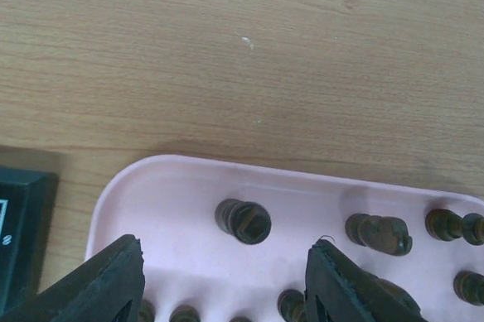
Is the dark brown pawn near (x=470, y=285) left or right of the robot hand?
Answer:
right
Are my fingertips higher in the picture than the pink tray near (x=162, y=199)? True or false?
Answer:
false
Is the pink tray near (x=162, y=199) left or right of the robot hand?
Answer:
left
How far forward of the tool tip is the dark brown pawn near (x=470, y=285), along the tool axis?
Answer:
4.9 centimeters
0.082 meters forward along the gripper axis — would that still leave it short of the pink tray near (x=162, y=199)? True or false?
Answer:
false
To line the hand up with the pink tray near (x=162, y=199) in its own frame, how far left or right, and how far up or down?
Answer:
3.3 centimeters left, 2.5 centimeters down
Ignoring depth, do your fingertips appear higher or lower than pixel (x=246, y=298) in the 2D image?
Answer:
higher
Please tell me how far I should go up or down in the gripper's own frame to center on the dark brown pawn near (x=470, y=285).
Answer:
6.8 centimeters down
